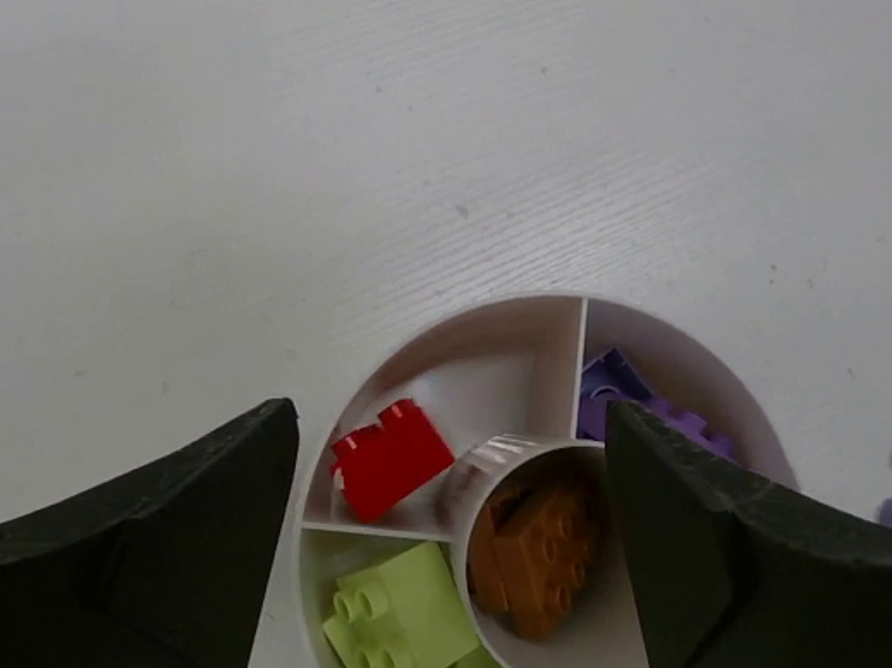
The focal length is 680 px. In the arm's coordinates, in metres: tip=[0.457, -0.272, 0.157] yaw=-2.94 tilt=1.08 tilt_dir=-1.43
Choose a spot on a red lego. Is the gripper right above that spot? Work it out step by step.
Red lego: at (389, 461)
Where the gripper would land: (436, 426)
Gap right in the image ≈ -0.013 m
Gap up in the image ≈ -0.010 m
Image right, in the arm's axes = (cos(yaw), sin(yaw)) = (cos(-2.94), sin(-2.94)) = (-0.980, -0.200)
Image up, in the arm's axes = (-sin(yaw), cos(yaw)) = (0.200, -0.980)
Move = gap right * image right + gap up * image up = -0.013 * (-0.980, -0.200) + (-0.010) * (0.200, -0.980) = (0.011, 0.012) m
Goal = tip + move = (0.457, -0.272) + (0.011, 0.012) = (0.468, -0.260) m
Distance to move = sqrt(0.011^2 + 0.012^2) = 0.016 m
Lined up (within 0.02 m)? 0.016 < 0.02, so yes
